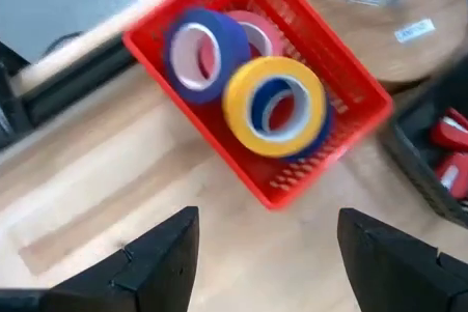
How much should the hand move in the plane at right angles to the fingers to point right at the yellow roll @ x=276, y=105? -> To line the gripper up with the yellow roll @ x=276, y=105, it should move 1.5 cm right and 1.8 cm up.
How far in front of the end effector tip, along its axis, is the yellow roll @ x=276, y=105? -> The forward offset of the yellow roll @ x=276, y=105 from the gripper's fingertips along the gripper's pointing direction is 14.0 cm.
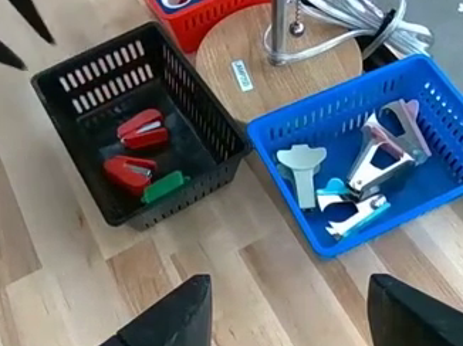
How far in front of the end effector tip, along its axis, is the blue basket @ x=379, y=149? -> The forward offset of the blue basket @ x=379, y=149 from the gripper's fingertips along the gripper's pointing direction is 26.6 cm.
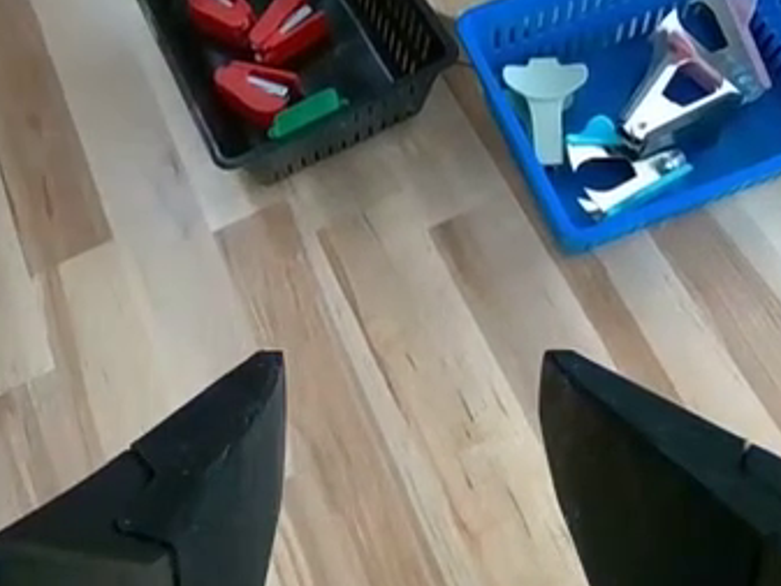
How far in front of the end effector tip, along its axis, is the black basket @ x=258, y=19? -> The forward offset of the black basket @ x=258, y=19 from the gripper's fingertips along the gripper's pointing direction is 30.7 cm.
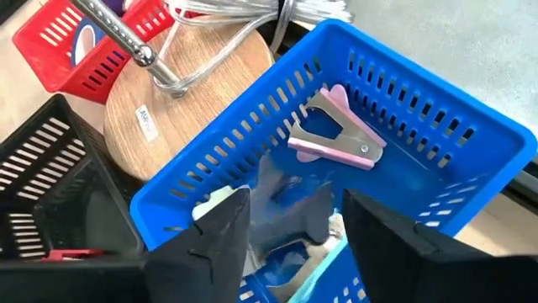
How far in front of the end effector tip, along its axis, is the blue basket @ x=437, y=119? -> The forward offset of the blue basket @ x=437, y=119 from the gripper's fingertips along the gripper's pointing direction is 3.3 cm.
